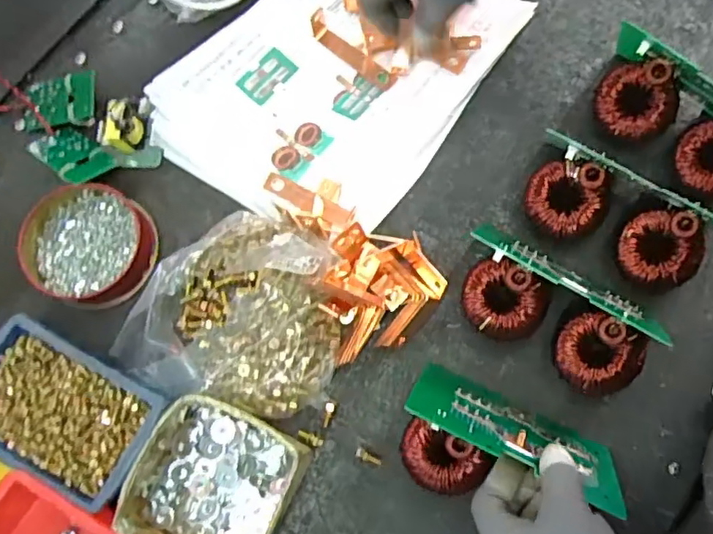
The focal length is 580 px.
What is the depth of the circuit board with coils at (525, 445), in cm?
44.4
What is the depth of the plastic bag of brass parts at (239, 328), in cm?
47.4
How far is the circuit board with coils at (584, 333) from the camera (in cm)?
46.5
